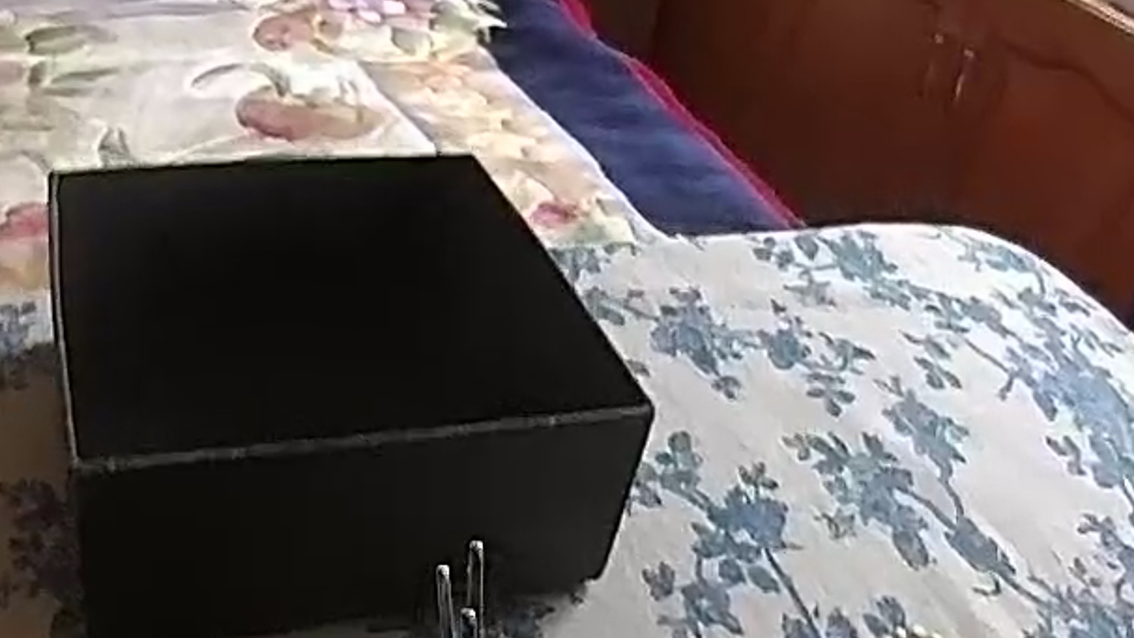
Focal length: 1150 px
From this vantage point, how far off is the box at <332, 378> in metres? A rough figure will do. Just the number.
0.33
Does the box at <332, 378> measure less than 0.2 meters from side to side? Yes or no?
Yes
